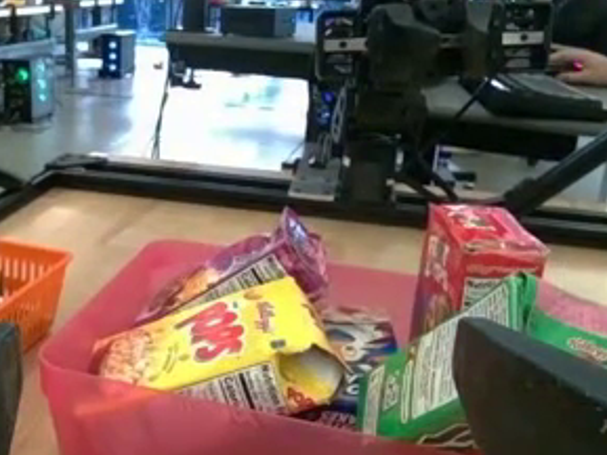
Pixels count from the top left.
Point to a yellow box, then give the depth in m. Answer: x=217, y=340, 0.334 m
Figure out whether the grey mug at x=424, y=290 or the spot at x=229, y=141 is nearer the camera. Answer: no grey mug in view
